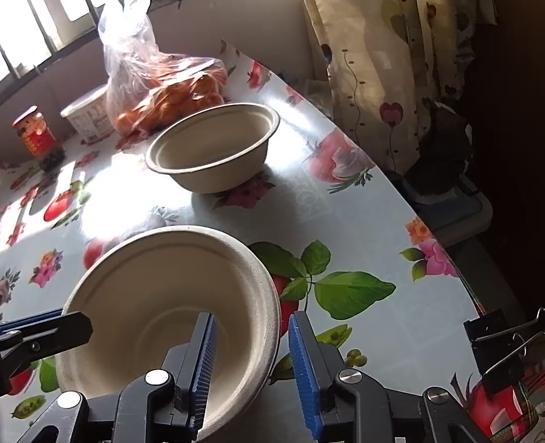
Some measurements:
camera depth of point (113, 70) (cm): 40
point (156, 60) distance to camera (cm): 42
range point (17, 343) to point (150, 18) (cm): 72
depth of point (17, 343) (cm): 9
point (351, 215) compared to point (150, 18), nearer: point (351, 215)
